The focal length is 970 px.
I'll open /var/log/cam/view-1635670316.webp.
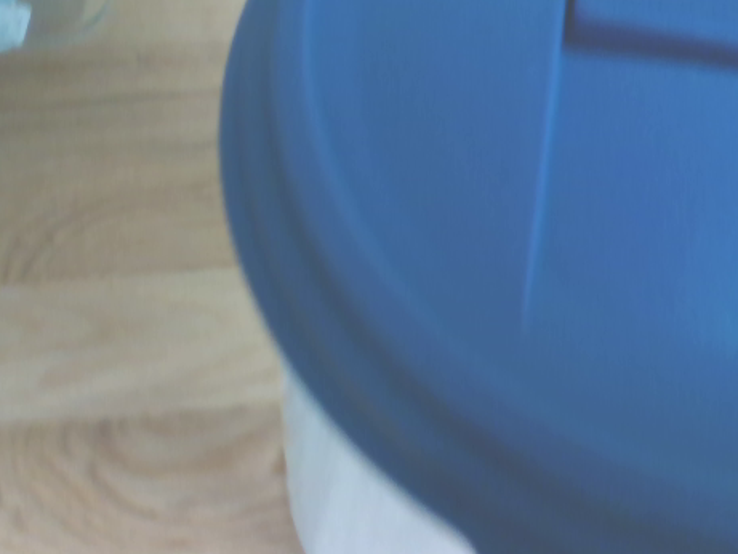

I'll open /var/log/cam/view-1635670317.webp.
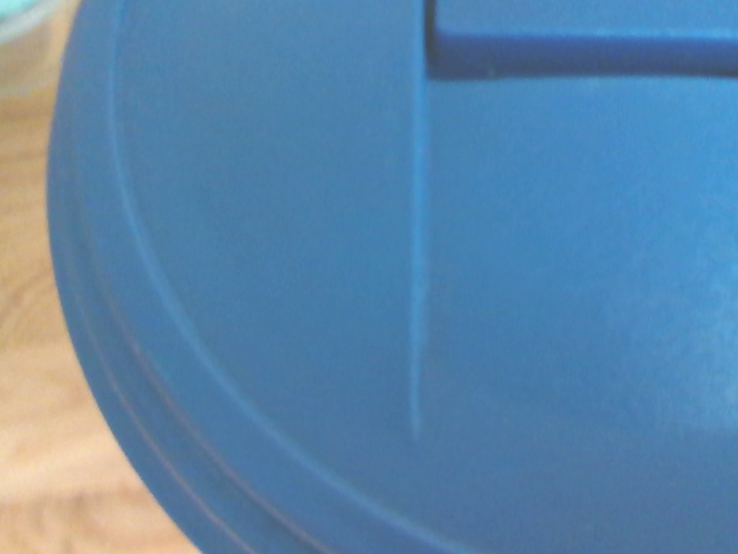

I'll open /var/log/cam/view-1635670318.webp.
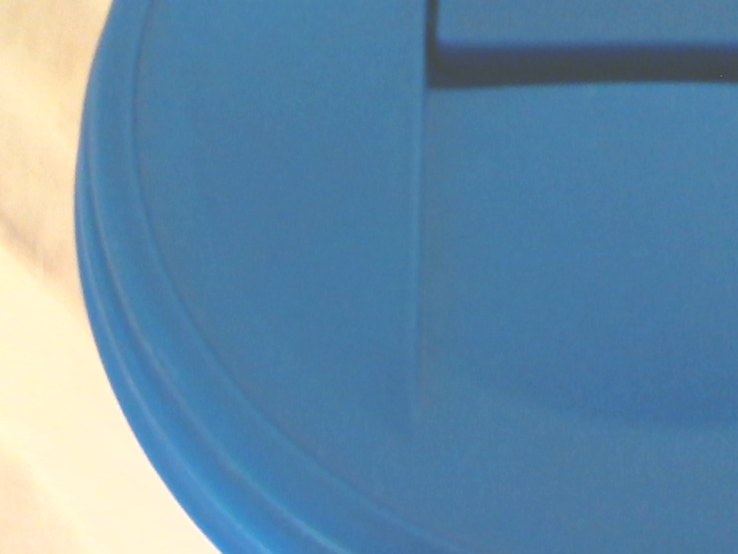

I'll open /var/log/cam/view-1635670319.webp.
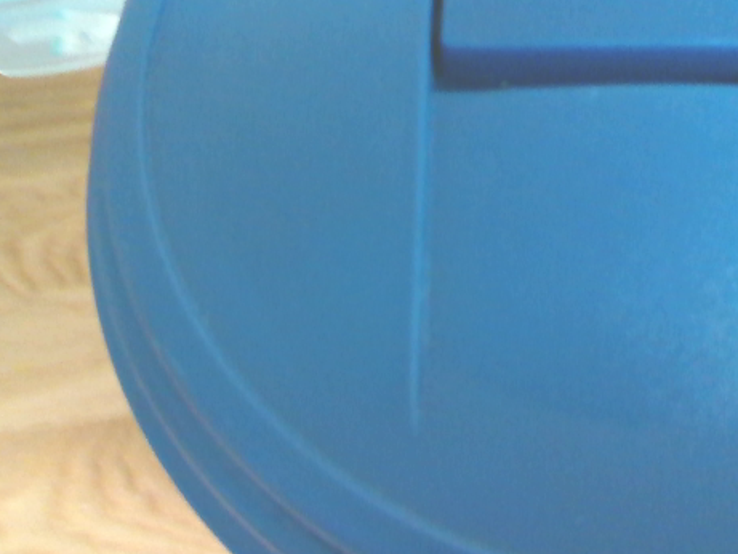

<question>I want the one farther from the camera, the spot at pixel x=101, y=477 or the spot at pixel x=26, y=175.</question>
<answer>I think the spot at pixel x=26, y=175.</answer>
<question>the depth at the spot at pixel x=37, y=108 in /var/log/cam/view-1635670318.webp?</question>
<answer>I'd estimate 38.8 centimetres.</answer>
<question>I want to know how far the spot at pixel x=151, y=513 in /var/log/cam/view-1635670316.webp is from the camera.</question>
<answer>Its depth is about 31.6 centimetres.</answer>
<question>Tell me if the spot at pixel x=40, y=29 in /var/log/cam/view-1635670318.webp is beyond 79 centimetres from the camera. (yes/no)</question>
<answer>no</answer>
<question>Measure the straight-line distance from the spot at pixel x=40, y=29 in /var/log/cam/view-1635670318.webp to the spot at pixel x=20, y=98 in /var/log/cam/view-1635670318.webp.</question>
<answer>My estimate is 2.9 centimetres.</answer>
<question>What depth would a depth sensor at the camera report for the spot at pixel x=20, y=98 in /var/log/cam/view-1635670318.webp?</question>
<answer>Somewhere near 38.8 centimetres.</answer>
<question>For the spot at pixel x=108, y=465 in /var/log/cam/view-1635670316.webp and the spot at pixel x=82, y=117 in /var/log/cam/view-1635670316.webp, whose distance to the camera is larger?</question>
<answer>The spot at pixel x=82, y=117 in /var/log/cam/view-1635670316.webp is farther.</answer>
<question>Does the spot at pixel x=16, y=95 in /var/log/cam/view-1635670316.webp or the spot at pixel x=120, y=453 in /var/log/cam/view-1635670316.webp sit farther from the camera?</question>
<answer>Farther: the spot at pixel x=16, y=95 in /var/log/cam/view-1635670316.webp</answer>
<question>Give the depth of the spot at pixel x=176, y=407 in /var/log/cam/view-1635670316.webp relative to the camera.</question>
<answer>It's 33.2 centimetres away.</answer>
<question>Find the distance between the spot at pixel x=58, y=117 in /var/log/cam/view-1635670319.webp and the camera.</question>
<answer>Maybe 37.7 centimetres.</answer>
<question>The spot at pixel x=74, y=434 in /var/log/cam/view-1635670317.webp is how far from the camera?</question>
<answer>31.3 centimetres from the camera.</answer>
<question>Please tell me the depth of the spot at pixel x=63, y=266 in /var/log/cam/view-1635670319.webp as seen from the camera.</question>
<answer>Maybe 35.1 centimetres.</answer>
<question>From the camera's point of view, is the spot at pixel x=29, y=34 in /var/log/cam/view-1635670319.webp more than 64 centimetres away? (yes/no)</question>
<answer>no</answer>
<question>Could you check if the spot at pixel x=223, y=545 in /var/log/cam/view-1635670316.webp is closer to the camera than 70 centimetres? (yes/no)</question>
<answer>yes</answer>
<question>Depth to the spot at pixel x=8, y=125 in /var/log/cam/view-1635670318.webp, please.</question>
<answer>Close to 38.7 centimetres.</answer>
